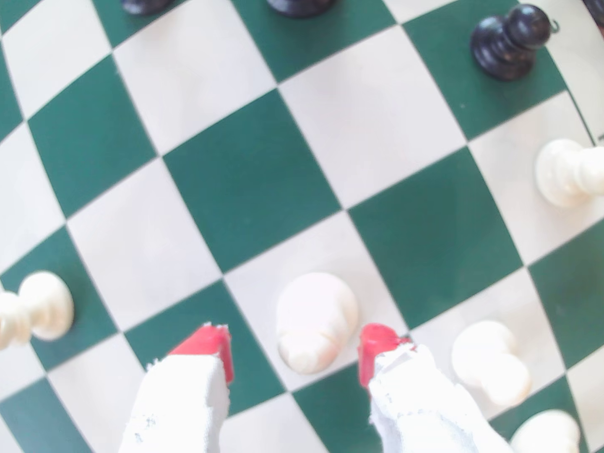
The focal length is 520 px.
6 in — is the spot at x=458, y=44 closer than that to the camera? (Y/N)
Y

i need the depth for the spot at x=548, y=302
Reply in plain English.
Depth: 4.9 in.

what depth is the spot at x=72, y=76 at
Reply in plain English.
It's roughly 5.2 in from the lens.

What's the range from the camera to the spot at x=220, y=247? Reply in plain English.
Approximately 5.2 in.

So how far away from us is the spot at x=478, y=226 in this picture? Reply in plain English.
4.9 in, roughly.

what depth is the spot at x=419, y=191 at
Reply in plain English.
Approximately 5.0 in.

Please tell me the depth of the spot at x=328, y=55 as seen from the camera. Reply in plain English.
That's 4.9 in.

